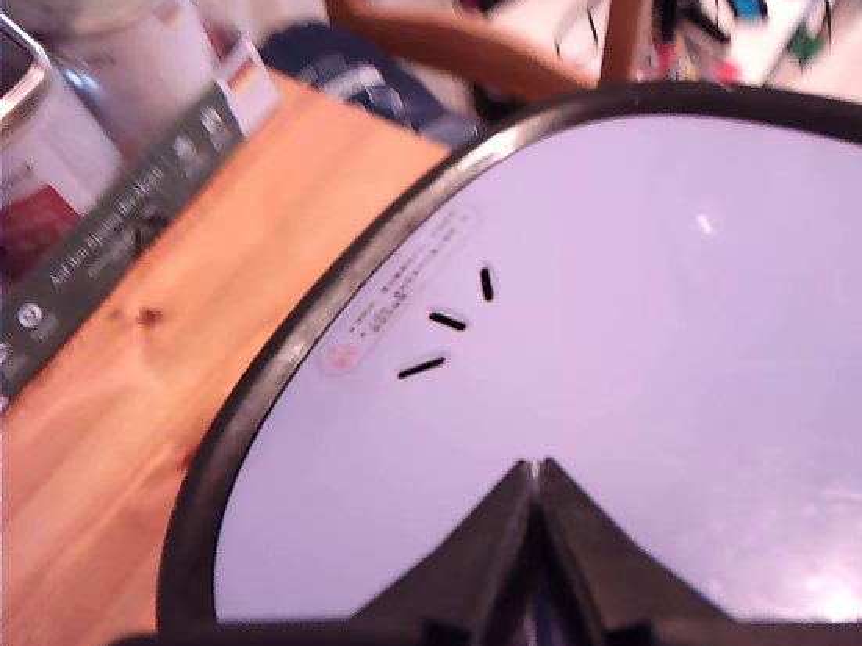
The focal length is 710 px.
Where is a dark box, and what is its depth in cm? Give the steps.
Pixel: (118, 218)
Edge pixels: (85, 216), (134, 260)
Apparent size = sqrt((134 - 85)^2 + (260 - 216)^2) = 66 px
True size ≈ 4.1 cm
Distance = focal length * true size / apparent size = 710 * 4.1 / 66 = 44.1 cm
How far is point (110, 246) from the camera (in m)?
0.42
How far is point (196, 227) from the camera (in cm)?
46.1
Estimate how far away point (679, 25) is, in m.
1.00
